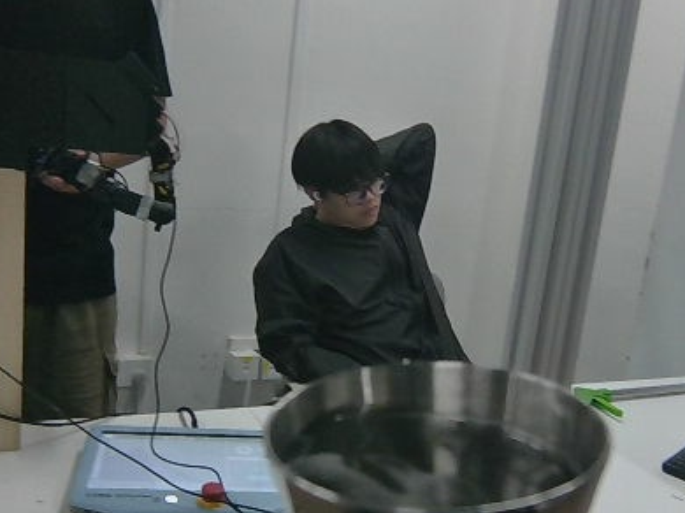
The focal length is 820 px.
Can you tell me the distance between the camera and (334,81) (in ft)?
8.122

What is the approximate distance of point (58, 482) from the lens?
4.070ft

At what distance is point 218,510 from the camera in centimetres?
109.0

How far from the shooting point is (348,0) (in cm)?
245.1

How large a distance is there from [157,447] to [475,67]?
1715mm

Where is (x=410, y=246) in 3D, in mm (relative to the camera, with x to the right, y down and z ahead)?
(144, -20, 1729)

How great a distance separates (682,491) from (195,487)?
31.68 inches

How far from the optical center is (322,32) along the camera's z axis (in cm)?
244.8

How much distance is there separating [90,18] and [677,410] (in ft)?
4.729

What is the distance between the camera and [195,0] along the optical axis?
7.704 ft

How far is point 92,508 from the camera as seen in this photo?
3.610 ft

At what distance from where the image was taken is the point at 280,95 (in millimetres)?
2447

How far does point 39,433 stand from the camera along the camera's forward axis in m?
1.430

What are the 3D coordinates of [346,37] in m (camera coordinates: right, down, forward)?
(0.014, -0.657, 2.464)

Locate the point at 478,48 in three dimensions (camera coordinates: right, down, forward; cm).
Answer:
(42.6, -65.1, 255.4)
